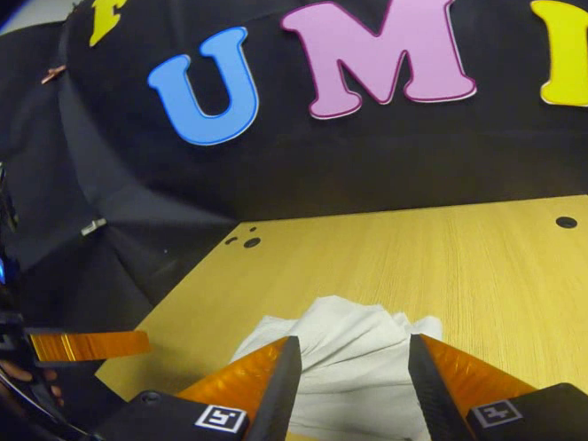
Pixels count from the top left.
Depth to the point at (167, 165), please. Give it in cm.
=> 87.5
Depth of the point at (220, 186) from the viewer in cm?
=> 87.0
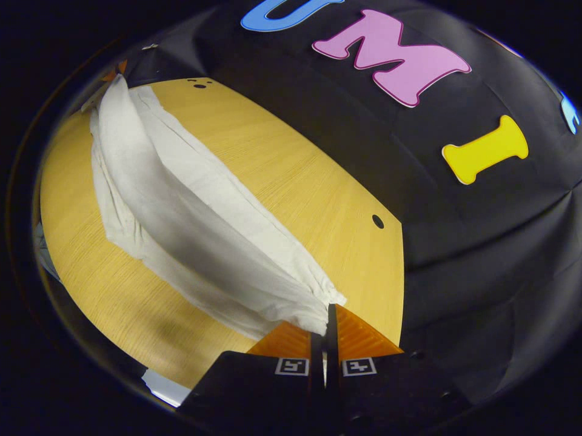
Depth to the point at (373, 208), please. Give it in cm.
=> 61.8
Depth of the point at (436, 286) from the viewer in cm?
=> 55.4
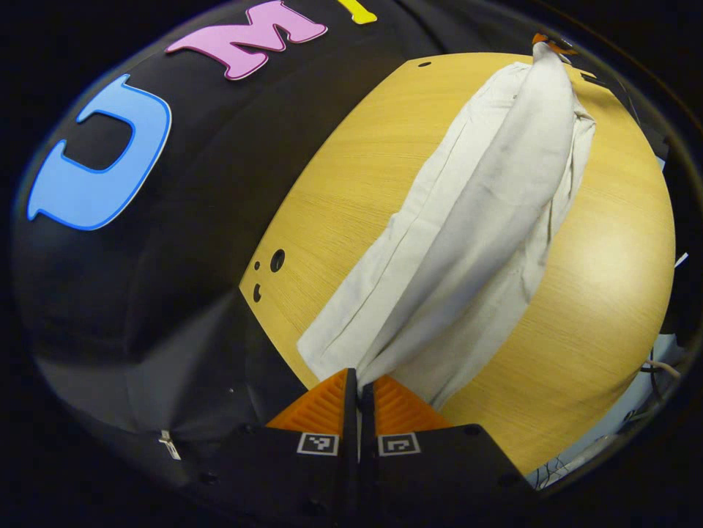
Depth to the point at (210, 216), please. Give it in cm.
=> 44.4
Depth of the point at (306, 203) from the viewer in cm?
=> 53.6
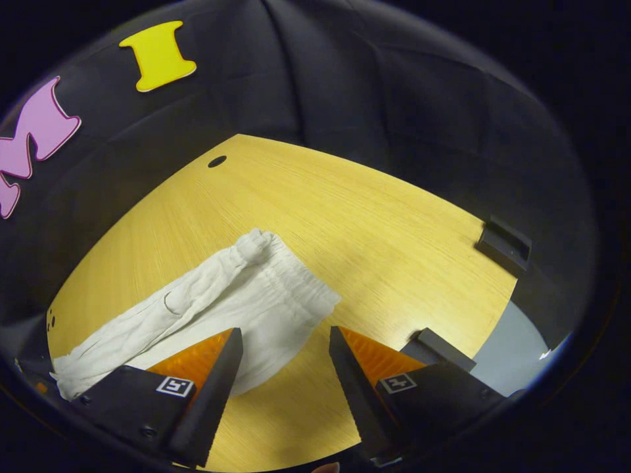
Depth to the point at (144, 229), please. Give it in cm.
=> 35.2
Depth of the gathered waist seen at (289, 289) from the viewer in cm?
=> 19.9
